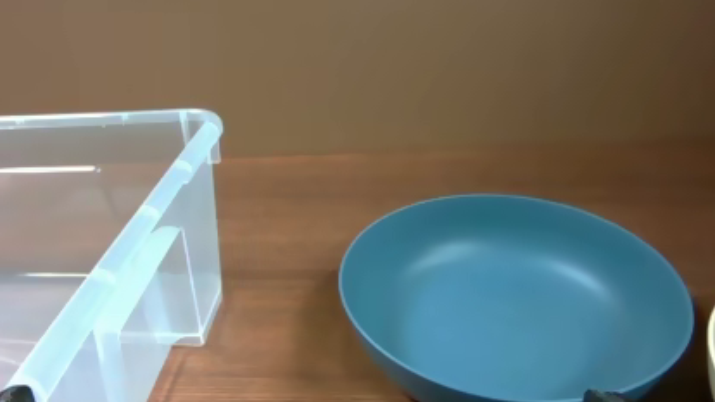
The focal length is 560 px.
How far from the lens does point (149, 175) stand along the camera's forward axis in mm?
384

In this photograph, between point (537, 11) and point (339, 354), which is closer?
point (339, 354)

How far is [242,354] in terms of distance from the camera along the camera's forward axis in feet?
1.168

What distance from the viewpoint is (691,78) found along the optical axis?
589mm

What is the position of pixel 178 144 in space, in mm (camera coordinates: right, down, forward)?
(-121, -38, 372)

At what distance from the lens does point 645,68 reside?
0.583 m

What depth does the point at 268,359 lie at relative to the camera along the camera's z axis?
35.2 cm

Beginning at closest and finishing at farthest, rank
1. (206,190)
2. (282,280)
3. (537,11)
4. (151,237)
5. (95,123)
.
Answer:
(151,237) → (206,190) → (95,123) → (282,280) → (537,11)

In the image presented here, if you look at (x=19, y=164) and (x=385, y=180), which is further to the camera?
(x=385, y=180)

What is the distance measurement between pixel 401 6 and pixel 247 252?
28.3 cm

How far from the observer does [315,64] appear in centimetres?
57.8

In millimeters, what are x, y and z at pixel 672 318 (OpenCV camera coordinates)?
(173, 65, 317)

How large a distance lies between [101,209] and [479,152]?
38.7 centimetres

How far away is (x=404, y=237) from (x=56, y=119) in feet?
0.849

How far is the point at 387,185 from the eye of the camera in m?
0.556

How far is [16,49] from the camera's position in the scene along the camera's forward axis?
567mm

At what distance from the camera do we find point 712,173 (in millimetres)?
552

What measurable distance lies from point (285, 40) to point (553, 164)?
0.979 ft

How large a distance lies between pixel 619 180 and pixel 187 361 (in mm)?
423

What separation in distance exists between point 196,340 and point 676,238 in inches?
14.82

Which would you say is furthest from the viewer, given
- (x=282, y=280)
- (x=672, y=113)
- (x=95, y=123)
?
(x=672, y=113)

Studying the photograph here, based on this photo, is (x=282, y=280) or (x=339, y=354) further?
(x=282, y=280)

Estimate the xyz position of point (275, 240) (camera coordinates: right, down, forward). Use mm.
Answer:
(-71, 34, 474)
